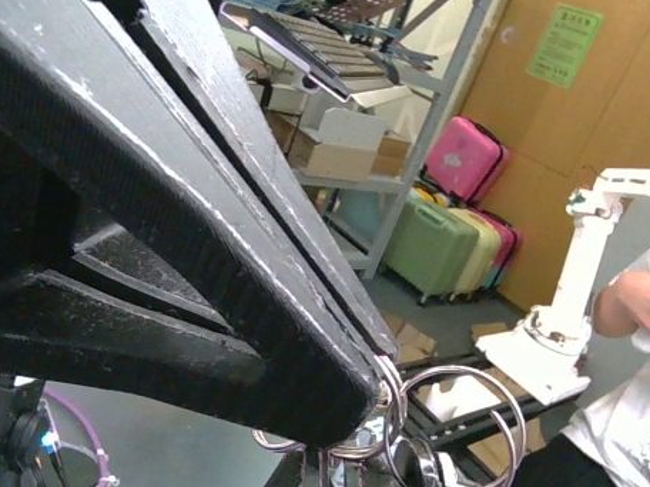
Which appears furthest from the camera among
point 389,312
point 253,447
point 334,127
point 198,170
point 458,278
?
point 458,278

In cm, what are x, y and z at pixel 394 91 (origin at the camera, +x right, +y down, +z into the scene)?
(10.6, -23.0, 87.5)

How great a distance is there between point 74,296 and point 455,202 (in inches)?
136.33

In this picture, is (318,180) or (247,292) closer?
(247,292)

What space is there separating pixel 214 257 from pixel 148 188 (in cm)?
1.1

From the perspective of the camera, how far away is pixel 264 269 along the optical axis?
0.068m

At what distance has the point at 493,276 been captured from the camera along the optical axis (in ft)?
10.939

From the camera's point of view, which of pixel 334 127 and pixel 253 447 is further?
pixel 334 127

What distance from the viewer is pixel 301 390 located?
73 millimetres

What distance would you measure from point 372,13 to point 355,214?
1082 mm

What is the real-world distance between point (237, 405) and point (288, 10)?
2.367 m

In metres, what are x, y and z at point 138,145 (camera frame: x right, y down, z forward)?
(-0.020, -0.011, 0.062)

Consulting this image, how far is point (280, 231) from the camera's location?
3.00 inches

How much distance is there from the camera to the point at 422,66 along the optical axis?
9.844 ft

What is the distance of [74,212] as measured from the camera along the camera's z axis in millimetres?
97

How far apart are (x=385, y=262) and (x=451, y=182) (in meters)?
0.683

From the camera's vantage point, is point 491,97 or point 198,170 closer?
point 198,170

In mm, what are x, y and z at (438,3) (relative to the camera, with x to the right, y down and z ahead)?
(575, -1213, 2923)

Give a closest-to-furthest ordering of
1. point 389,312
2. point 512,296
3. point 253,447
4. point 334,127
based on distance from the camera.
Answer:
1. point 253,447
2. point 334,127
3. point 389,312
4. point 512,296

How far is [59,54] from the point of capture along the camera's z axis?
0.196 feet

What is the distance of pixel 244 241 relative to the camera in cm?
6.7

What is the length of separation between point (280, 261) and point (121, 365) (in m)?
0.029

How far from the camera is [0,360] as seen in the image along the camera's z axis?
0.267 feet
